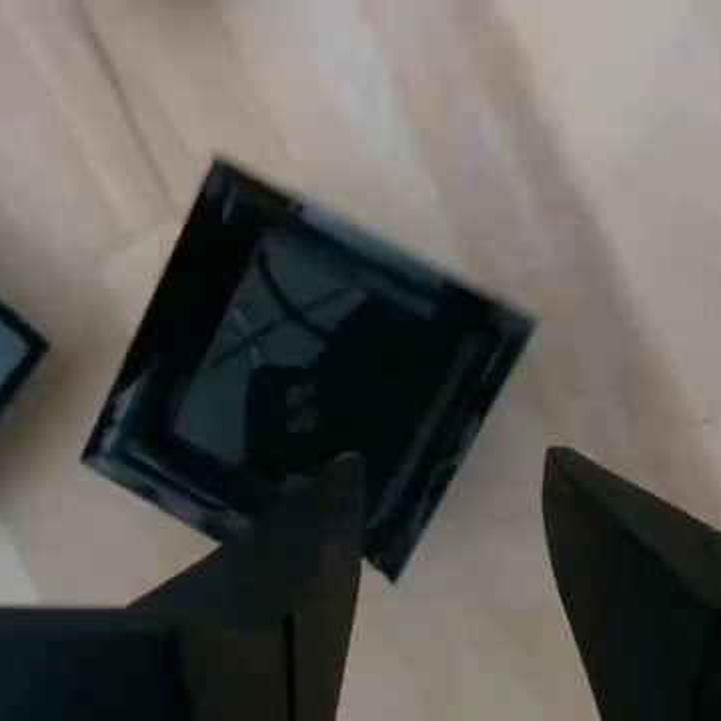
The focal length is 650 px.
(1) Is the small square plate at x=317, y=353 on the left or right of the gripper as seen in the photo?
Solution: left
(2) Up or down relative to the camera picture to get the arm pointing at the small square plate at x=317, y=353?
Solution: up
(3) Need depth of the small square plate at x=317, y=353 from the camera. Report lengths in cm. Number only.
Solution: 12
